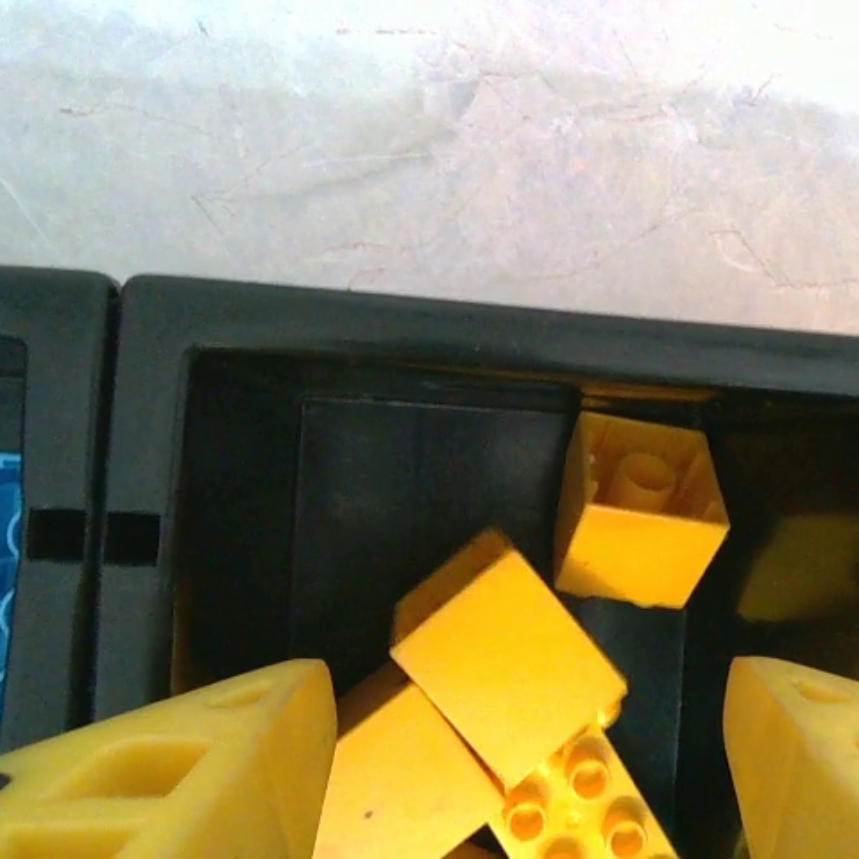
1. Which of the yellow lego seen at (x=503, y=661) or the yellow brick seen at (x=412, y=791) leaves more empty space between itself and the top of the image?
the yellow brick
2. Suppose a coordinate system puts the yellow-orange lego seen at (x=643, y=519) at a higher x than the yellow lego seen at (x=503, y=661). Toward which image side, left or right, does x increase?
right
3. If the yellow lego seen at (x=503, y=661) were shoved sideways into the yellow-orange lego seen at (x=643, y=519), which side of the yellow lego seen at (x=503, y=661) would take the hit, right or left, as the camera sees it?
right
